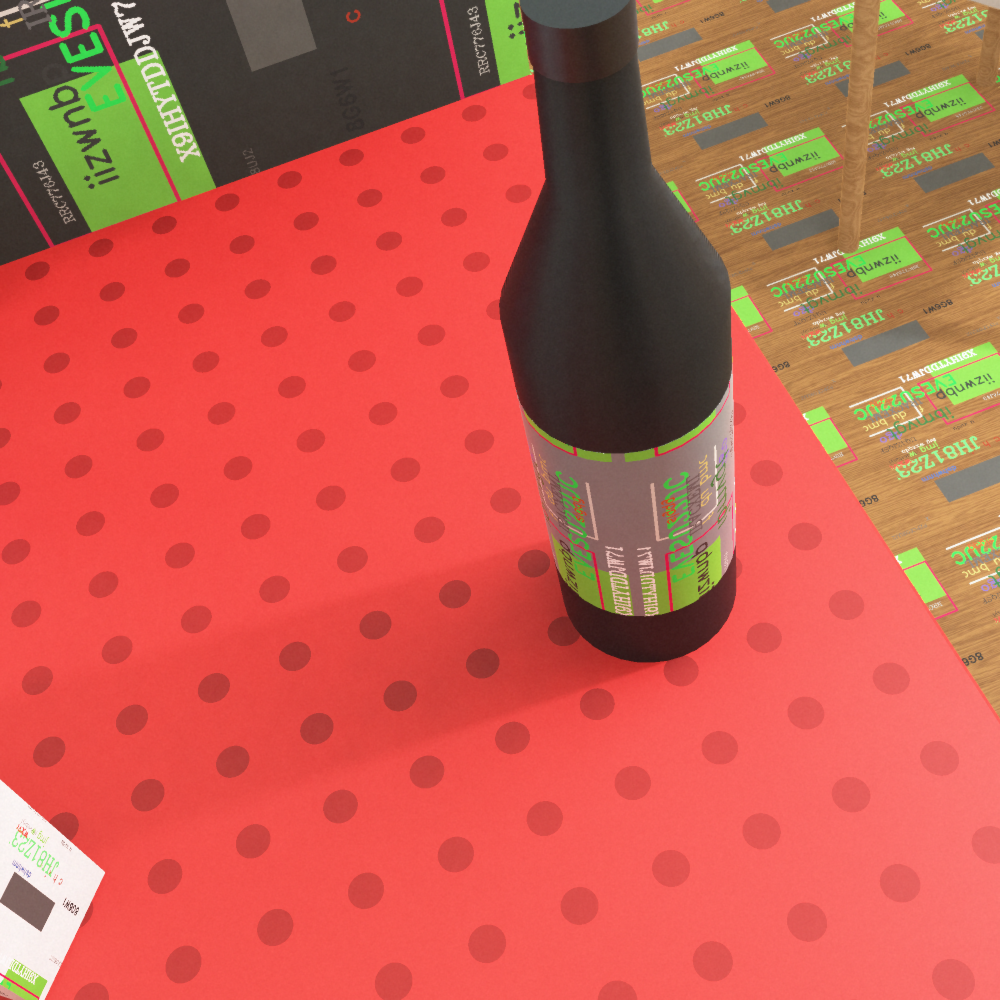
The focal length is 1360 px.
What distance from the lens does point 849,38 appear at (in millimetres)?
2059

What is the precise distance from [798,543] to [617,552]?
0.416ft

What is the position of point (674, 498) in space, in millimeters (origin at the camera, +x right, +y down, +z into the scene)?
(62, -1, 482)

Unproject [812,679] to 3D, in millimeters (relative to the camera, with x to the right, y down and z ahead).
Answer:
(129, 74, 562)

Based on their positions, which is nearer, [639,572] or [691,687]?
[639,572]

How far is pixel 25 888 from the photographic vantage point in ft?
1.667

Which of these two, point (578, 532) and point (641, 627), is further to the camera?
point (641, 627)

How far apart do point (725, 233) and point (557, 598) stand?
1362 millimetres

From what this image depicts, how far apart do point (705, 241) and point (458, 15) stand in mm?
563

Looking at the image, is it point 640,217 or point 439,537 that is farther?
point 439,537

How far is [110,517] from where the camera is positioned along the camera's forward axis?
66.6 centimetres

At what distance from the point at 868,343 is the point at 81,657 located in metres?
1.311

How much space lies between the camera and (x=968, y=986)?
1.593ft

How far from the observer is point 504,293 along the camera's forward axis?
44.7 cm

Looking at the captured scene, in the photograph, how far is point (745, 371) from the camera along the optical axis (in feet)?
2.157

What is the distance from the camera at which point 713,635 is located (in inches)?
22.78

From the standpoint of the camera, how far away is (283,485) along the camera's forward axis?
661mm
